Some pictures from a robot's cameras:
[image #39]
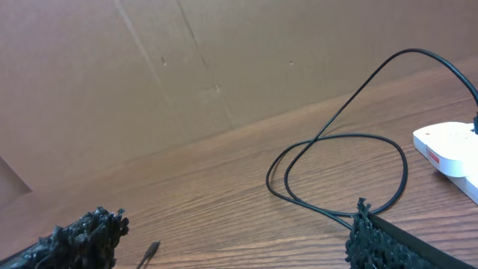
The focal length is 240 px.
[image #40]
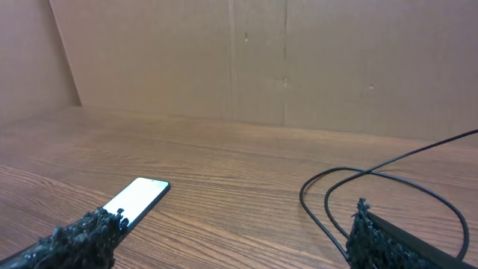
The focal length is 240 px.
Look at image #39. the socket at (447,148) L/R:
right
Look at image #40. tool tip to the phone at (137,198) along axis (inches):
9.7
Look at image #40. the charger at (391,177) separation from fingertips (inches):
16.6
